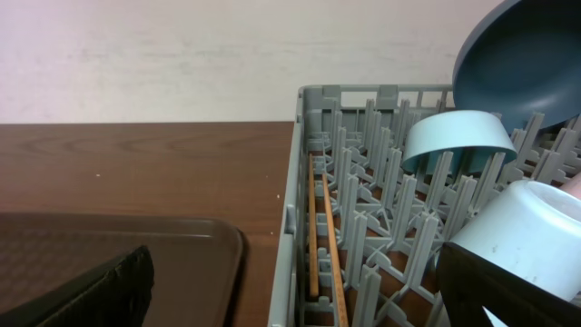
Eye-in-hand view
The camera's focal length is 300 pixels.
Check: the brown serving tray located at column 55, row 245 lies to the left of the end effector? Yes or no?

Yes

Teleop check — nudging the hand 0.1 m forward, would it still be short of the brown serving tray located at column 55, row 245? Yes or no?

Yes

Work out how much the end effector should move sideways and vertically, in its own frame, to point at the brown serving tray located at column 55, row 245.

Left by 0.263 m; down by 0.151 m

